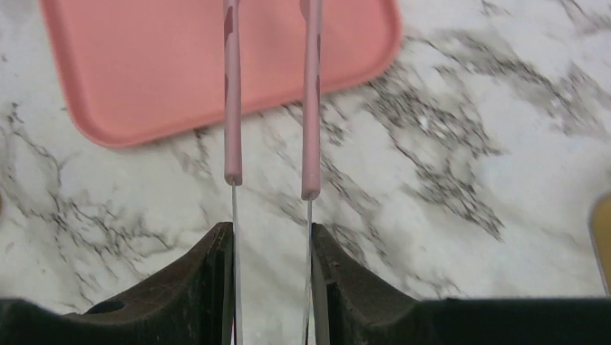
### Can you see whether the pink tweezers at (x=232, y=80) or the point at (x=334, y=223) is farther from the camera?
The point at (x=334, y=223).

### Give me the range from the camera to the point at (x=213, y=295).
~9.7 centimeters.

### At what distance from the camera does the point at (x=548, y=113) appear?
~26.4 centimeters.

